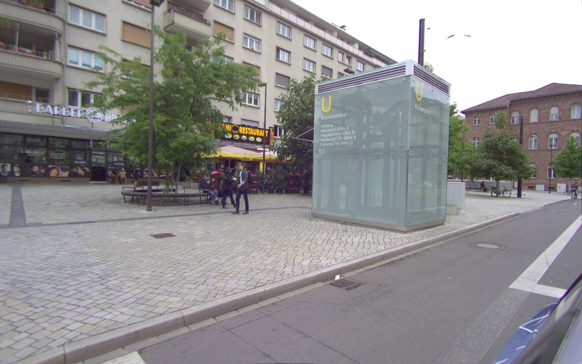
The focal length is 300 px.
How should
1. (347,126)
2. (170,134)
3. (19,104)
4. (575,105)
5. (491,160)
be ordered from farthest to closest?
(575,105) > (491,160) > (19,104) > (170,134) > (347,126)

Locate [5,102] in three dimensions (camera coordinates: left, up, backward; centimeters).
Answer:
(1661, 431, -1776)

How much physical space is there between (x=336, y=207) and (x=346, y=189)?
698mm

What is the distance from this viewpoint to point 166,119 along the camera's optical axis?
1229 cm

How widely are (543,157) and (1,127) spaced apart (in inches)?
2853

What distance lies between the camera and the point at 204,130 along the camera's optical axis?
46.6 feet

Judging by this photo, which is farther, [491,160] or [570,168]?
[570,168]

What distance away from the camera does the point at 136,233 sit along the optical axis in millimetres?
7438

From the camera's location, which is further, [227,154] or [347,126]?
[227,154]

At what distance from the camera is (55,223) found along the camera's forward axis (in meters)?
7.89

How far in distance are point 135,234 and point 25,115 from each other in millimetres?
17253

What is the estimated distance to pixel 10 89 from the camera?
1978 cm

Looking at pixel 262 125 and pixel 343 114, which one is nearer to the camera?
pixel 343 114

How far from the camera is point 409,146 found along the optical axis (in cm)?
784

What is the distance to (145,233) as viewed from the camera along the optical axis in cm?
752

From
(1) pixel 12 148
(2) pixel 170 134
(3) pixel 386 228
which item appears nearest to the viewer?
(3) pixel 386 228

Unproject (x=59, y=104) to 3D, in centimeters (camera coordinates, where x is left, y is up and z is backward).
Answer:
(1523, 473, -2011)

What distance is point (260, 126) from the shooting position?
31484mm

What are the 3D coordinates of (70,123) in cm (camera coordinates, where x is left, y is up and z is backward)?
(1484, 366, -2059)

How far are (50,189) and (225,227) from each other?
13433 millimetres

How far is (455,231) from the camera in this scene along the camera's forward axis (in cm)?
842

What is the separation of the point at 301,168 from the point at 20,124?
16598 mm

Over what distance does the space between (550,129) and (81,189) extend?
6907 centimetres
